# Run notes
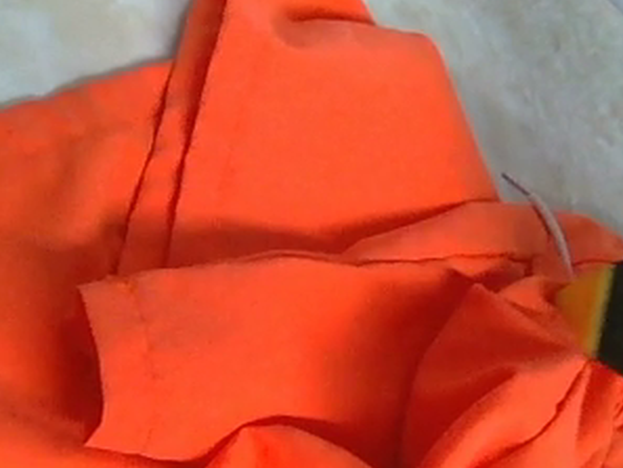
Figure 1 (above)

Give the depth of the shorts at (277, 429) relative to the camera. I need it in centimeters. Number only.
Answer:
23.1
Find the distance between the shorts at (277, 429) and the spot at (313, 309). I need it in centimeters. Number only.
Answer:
4.2
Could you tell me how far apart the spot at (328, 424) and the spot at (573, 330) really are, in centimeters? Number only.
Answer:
11.2
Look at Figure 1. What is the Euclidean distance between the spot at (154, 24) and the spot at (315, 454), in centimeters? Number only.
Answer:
15.9
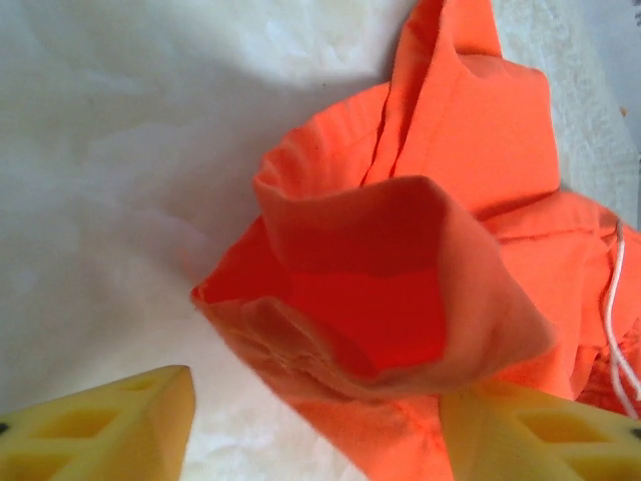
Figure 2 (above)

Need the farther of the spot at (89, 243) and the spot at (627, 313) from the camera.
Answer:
spot at (627, 313)
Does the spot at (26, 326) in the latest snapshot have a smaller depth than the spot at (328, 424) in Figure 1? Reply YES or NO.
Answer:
YES
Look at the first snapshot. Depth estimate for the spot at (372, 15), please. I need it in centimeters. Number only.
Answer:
36.1
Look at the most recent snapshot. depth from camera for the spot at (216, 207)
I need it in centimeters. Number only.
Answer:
12.6
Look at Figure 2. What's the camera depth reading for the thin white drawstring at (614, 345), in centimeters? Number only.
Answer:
32.3
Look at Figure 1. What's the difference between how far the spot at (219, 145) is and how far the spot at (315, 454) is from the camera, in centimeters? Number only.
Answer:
4.7
